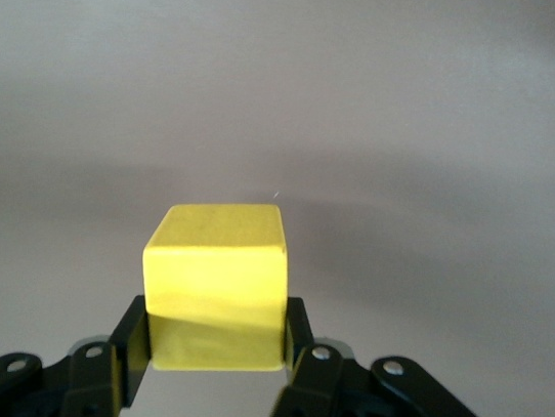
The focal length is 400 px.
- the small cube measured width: 0.05 m
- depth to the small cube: 0.14 m
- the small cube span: 0.07 m
